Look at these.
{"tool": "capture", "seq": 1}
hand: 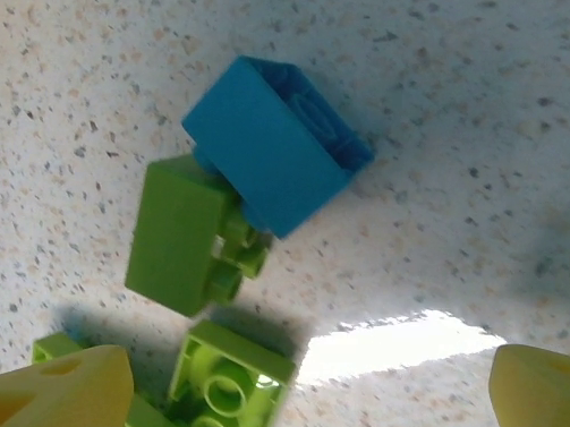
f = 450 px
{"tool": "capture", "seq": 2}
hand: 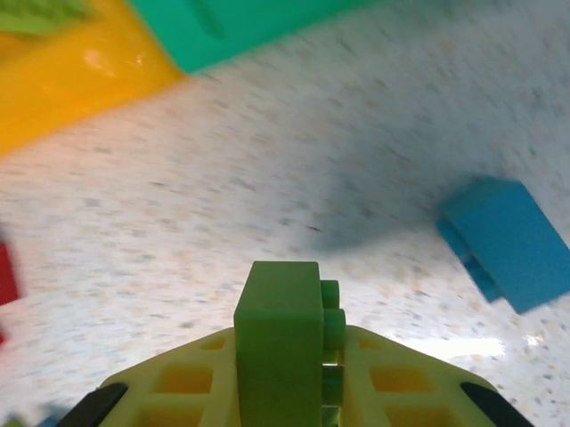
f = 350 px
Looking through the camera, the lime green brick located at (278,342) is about 76 mm away.
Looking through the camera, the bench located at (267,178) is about 140 mm away.
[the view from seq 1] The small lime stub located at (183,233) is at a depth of 96 mm.
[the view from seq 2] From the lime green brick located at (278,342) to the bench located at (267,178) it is 78 mm.
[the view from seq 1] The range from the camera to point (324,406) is 133 mm.
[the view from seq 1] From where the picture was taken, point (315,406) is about 134 mm away.
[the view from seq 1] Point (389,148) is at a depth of 108 mm.
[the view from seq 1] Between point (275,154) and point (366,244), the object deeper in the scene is point (366,244).
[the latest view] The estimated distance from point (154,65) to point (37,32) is 38 mm.
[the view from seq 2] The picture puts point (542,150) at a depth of 112 mm.
